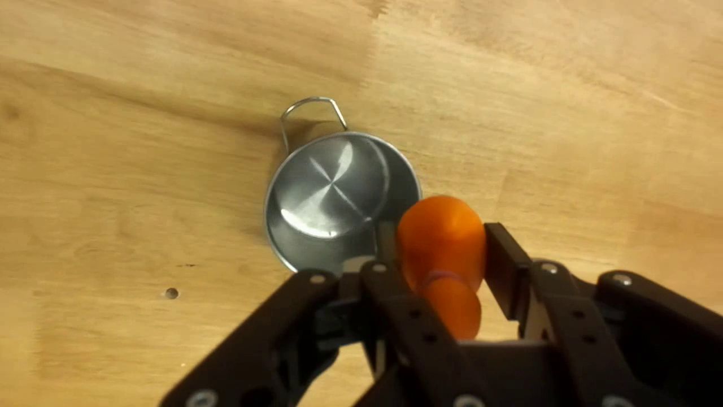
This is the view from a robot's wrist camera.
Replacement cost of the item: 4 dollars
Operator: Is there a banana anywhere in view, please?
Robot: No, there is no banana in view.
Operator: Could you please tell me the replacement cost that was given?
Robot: The replacement cost given is 4 dollars.
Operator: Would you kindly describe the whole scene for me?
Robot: A black gripper is at the bottom of the view, with a rounded orange object between its fingers. Beside it, a shiny metal cup or pot with a wire handle sits on a light wooden surface.
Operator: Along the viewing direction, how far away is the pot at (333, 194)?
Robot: 29.0 cm
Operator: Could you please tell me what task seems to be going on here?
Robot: A gripper seems to be moving a rounded orange object to or from a metal container.
